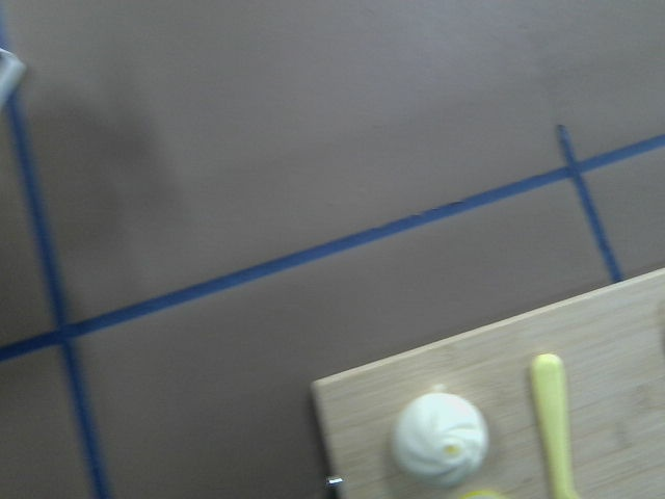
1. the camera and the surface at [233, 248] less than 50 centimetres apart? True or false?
True.
